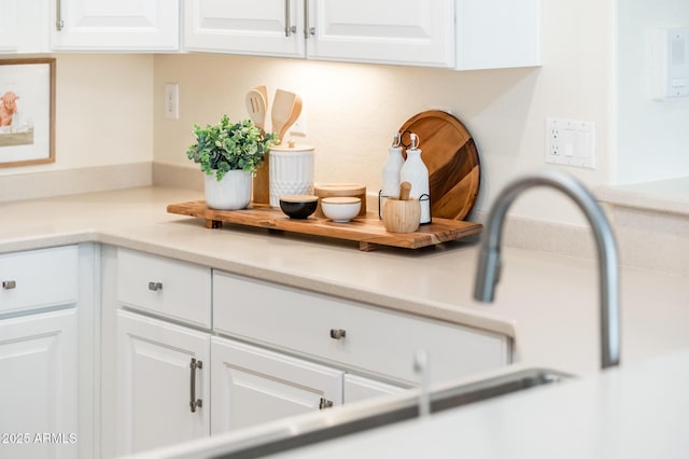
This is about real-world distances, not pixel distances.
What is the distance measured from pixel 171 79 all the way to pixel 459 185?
1.28m

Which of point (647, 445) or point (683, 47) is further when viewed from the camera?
point (683, 47)

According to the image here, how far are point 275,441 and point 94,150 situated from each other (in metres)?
2.55

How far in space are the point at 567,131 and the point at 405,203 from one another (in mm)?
415

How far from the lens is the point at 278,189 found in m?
3.00

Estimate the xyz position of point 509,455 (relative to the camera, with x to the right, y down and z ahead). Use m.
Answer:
(0.16, 0.22, 1.09)

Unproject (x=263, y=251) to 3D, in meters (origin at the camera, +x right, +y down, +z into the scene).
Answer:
(-0.19, 0.05, 2.71)

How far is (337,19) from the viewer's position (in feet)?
8.92

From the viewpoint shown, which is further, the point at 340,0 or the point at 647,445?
the point at 340,0

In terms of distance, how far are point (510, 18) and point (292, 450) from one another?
156cm

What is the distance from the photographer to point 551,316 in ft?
6.95

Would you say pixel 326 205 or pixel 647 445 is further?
pixel 326 205

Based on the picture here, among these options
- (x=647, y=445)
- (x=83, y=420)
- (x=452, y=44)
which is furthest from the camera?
(x=83, y=420)

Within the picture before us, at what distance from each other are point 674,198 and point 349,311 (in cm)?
73

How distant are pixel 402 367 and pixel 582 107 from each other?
77 cm

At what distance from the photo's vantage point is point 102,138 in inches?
145

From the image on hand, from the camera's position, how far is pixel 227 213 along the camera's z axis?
2959 mm

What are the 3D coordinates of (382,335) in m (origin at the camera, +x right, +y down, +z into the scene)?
(0.08, 0.22, 2.34)

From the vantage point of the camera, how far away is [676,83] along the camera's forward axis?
8.59ft

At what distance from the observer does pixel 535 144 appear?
2.71 metres

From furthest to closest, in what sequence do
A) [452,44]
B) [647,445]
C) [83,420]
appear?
[83,420], [452,44], [647,445]

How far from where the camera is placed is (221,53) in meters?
3.03

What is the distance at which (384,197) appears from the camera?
2828 mm
